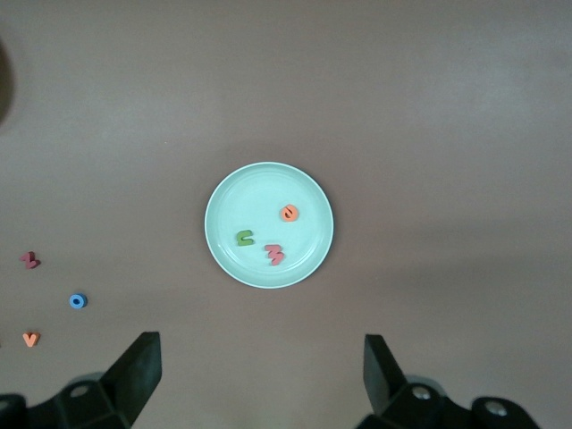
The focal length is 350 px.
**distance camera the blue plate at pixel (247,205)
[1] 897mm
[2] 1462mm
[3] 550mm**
[3]

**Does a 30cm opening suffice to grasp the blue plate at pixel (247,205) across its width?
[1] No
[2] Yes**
[2]

